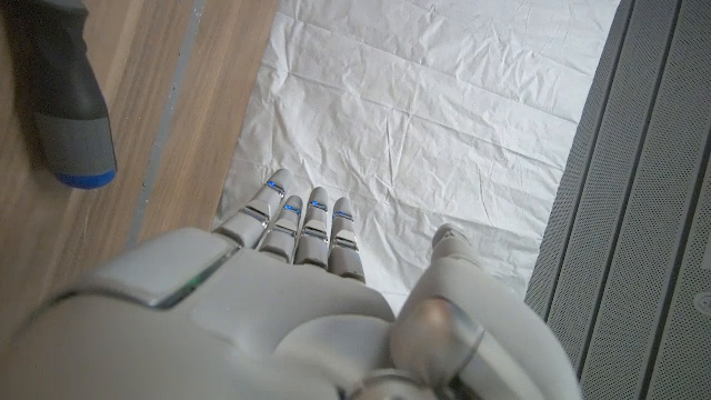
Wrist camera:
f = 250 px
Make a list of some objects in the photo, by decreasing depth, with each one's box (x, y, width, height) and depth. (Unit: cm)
gray perforated metal panel: [525, 0, 108, 319]; 136.8 cm
white cloth: [214, 0, 404, 311]; 60.6 cm

